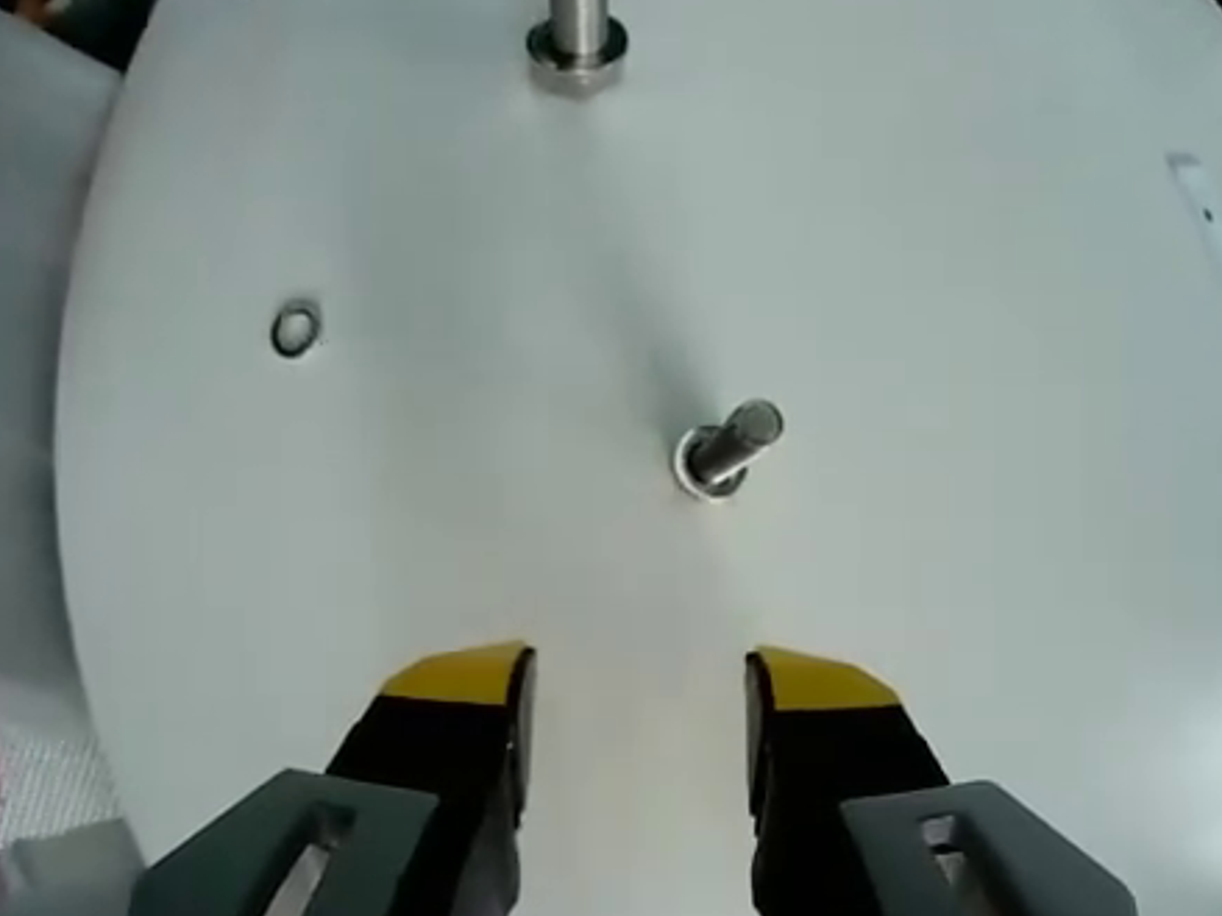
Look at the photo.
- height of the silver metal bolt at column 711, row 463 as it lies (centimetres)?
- Around 5.8 cm.
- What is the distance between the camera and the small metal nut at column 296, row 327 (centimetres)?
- Around 16.6 cm.
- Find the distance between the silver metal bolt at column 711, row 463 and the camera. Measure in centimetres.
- Around 14.0 cm.
